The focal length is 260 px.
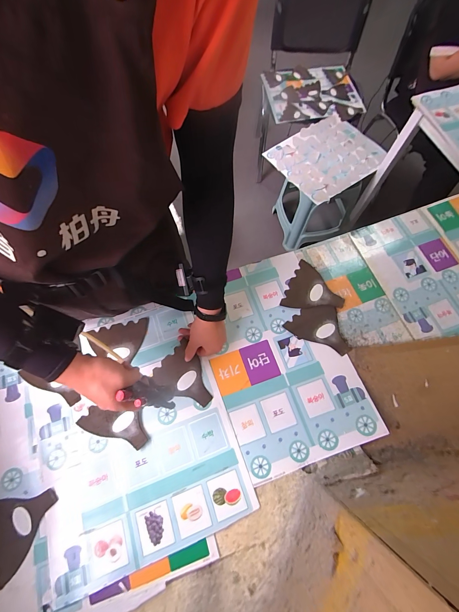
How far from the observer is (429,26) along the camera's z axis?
1188 millimetres

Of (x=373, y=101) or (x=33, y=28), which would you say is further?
(x=373, y=101)

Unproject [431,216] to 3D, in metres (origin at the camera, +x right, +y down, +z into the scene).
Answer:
(0.581, -0.257, 0.757)

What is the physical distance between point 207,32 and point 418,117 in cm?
113.4

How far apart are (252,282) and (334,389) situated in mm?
306

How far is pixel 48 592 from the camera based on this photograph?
44.0 cm

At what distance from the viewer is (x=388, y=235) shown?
745mm

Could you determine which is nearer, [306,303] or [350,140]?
[306,303]

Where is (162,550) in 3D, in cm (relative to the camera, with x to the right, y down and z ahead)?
(-11.7, 42.5, 45.9)

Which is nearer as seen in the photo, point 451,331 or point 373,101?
point 451,331

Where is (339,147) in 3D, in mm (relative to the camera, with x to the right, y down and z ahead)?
(533, -771, 1281)

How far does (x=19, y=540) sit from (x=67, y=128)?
66.7cm

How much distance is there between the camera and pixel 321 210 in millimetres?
1660

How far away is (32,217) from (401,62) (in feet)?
6.08

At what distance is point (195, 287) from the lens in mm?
492

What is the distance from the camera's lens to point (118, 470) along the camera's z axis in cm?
51.2

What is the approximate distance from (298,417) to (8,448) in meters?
0.58

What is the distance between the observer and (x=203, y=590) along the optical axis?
0.44 meters

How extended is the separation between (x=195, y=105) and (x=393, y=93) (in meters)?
1.63

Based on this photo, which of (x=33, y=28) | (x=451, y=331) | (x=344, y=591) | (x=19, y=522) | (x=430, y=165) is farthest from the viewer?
(x=430, y=165)

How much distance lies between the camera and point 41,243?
24.5 cm

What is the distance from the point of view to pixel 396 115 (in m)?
1.31

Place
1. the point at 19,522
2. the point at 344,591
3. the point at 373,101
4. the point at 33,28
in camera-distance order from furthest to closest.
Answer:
the point at 373,101 > the point at 19,522 > the point at 344,591 > the point at 33,28
